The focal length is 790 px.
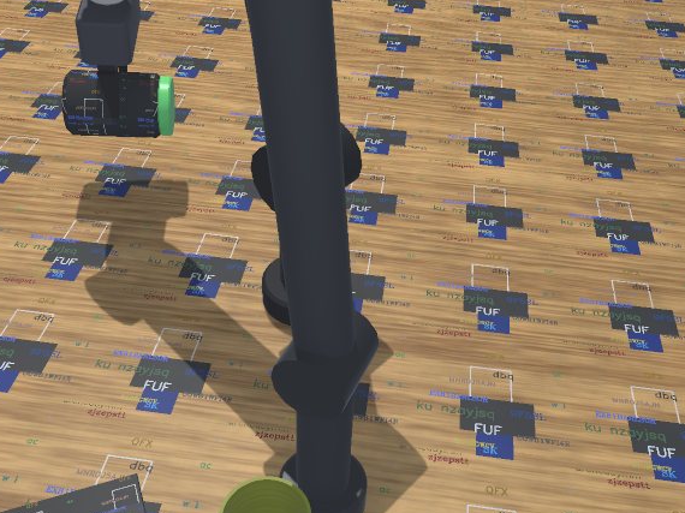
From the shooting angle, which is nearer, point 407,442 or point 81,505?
point 81,505

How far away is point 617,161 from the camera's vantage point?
1.20 meters

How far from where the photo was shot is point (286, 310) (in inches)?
35.07

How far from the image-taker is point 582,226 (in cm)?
107.0

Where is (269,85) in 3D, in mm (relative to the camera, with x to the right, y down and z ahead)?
(-41, -97, 450)

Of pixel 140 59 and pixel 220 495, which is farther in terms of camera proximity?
pixel 140 59

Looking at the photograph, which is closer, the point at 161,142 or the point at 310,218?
the point at 310,218

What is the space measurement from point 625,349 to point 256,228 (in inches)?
18.87

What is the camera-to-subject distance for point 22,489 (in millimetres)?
738

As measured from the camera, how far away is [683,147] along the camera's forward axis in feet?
4.04

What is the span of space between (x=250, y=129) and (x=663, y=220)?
620mm

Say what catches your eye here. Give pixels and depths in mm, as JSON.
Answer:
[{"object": "jar", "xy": [135, 105], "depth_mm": 993}]

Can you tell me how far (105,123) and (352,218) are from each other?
34.1 centimetres

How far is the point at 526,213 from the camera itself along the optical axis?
3.572 feet

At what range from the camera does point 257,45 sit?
440 mm

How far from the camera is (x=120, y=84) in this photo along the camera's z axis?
99.4 cm

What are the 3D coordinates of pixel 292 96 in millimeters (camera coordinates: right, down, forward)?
(-28, -91, 449)

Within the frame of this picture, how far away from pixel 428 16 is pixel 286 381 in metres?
1.16
